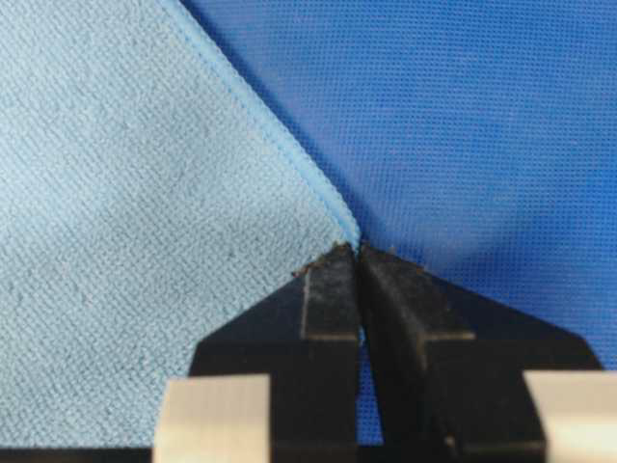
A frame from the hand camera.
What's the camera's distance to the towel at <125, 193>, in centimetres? around 16.8 centimetres
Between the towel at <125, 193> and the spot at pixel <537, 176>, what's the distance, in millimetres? around 107 millimetres
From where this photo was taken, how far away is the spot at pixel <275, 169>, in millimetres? around 169 millimetres
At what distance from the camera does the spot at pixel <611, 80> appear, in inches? around 6.2 inches
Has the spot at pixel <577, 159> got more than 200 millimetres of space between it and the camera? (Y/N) N
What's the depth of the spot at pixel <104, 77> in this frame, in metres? around 0.172 metres
